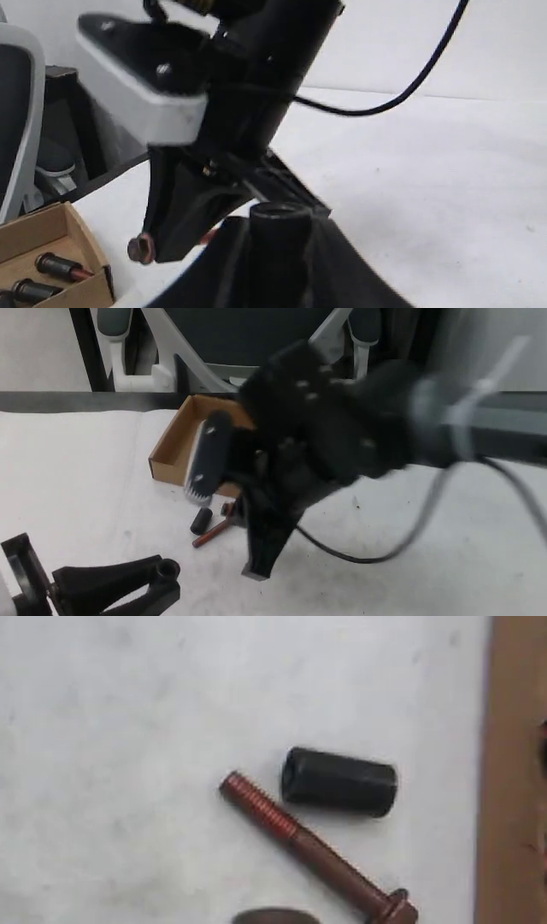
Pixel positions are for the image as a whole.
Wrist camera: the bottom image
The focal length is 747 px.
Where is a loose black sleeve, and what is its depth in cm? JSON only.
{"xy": [339, 780], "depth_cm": 22.9}
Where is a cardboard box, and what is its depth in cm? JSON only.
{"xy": [517, 801], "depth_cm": 23.8}
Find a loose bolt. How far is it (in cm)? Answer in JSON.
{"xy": [313, 856], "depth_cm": 23.0}
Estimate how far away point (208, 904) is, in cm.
22.6
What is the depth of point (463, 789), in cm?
25.9
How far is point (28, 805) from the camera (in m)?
0.213
